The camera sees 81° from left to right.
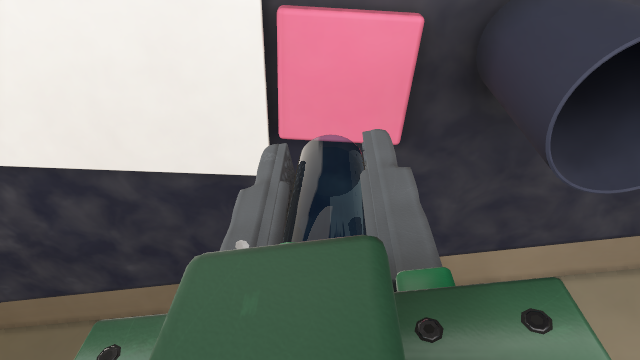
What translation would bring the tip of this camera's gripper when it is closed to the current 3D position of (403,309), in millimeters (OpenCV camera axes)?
(11, 30, -89)

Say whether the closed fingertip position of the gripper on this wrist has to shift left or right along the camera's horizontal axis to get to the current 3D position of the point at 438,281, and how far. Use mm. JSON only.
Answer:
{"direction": "right", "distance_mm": 22}

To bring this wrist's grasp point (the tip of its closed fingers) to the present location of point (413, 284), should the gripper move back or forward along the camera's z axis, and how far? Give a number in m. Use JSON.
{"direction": "back", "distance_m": 0.075}

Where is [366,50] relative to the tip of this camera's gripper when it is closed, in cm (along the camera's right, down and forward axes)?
(2.8, -8.4, 10.2)

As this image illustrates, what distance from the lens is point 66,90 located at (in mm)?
288

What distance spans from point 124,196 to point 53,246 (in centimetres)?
12.2

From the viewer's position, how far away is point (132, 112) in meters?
0.298

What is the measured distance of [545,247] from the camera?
4.666ft

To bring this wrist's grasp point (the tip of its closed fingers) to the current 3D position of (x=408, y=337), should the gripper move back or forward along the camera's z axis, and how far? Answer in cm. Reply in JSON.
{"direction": "back", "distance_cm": 9.4}

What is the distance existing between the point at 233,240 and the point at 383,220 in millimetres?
43

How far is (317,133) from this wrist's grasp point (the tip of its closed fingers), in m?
0.145

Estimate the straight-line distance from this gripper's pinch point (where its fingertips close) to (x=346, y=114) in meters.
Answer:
0.139

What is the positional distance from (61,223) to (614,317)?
1.699 meters

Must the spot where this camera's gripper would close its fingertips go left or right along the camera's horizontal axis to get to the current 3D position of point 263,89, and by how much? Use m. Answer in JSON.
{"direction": "left", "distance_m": 0.047}

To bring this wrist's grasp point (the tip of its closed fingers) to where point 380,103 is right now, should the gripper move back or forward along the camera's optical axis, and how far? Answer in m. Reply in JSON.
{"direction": "forward", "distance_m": 0.125}

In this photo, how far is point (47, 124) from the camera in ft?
1.005

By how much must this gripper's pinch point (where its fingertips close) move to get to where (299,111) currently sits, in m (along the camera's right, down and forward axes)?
(-0.020, -0.047, 0.130)

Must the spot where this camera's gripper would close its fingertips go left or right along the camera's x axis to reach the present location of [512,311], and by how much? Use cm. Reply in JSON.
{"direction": "right", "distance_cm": 2.9}

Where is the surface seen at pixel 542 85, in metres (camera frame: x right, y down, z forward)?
(0.110, -0.047, 0.184)

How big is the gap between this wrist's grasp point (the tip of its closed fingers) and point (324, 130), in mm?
143
